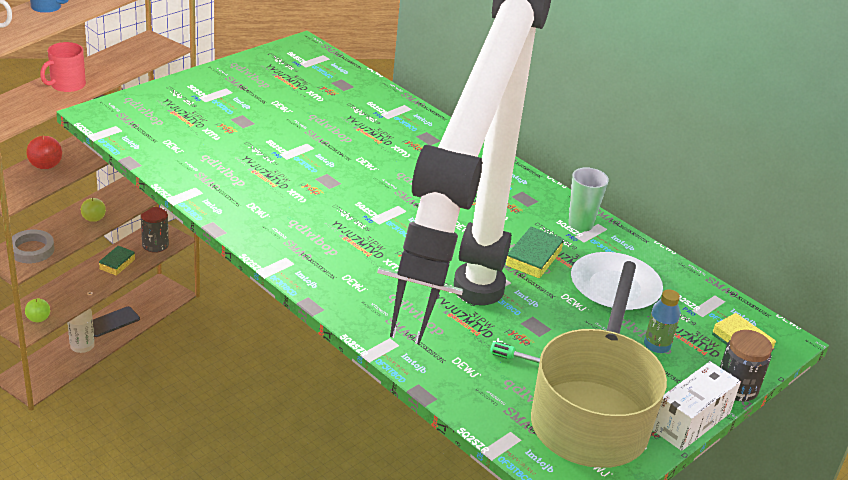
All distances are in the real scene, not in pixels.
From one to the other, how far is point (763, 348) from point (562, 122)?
41.78 inches

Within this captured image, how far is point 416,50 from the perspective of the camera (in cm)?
320.9

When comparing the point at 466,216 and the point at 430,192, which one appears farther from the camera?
the point at 466,216

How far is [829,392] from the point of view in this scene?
8.611ft

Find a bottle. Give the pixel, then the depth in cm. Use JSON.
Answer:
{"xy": [663, 322], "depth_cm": 207.5}

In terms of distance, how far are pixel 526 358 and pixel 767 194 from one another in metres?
0.807

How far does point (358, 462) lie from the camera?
3.101 m

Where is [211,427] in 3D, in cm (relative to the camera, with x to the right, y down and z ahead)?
(-55.5, 49.0, 315.1)

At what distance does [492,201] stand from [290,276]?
40.5 cm

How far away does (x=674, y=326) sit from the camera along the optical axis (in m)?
2.084

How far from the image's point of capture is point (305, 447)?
3.125 metres

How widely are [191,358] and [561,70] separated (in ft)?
4.310

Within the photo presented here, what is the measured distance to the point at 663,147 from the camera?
2716mm

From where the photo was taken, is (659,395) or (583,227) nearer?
(659,395)

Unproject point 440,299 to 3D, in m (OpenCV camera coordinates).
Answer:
(0.030, 0.107, 2.176)

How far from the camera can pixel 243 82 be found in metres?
2.740

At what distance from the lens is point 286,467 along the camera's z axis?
3.064m

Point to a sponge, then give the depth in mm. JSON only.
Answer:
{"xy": [534, 252], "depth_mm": 2271}

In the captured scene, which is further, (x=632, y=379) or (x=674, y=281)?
(x=674, y=281)
